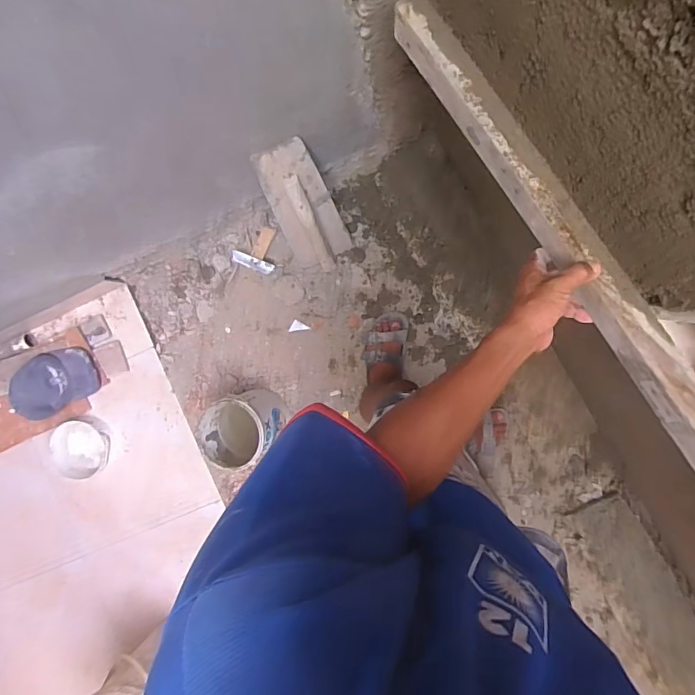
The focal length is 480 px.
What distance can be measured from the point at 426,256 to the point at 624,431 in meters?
0.666

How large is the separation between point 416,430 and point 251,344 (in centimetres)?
98.1

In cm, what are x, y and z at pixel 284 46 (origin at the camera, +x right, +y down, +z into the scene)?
(-8.8, -42.3, 65.3)

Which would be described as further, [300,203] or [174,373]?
[174,373]

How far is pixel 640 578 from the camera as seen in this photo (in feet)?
3.882

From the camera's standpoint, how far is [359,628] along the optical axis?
0.194 m

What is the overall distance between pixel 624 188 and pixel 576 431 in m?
0.892

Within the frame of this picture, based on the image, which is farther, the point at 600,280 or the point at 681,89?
the point at 600,280

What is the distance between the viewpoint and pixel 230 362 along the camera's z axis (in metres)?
1.378

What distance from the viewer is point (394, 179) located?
121.2cm

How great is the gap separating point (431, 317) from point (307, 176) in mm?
503

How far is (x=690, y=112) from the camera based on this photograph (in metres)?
0.333

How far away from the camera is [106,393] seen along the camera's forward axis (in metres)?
1.407

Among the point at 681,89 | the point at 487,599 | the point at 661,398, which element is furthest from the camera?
the point at 661,398

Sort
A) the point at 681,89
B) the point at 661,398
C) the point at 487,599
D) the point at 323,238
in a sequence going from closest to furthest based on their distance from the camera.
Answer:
the point at 487,599, the point at 681,89, the point at 661,398, the point at 323,238

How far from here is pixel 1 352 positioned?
4.591 feet

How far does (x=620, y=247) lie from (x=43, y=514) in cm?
161.8

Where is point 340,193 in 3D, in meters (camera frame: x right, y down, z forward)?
(-0.020, -0.419, 1.270)

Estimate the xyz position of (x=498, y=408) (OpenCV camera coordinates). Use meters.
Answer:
(0.397, 0.159, 1.249)

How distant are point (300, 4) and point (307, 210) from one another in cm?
47.5

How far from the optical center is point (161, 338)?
1404 mm

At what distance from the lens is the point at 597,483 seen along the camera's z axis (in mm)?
1234

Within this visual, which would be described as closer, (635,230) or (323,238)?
(635,230)
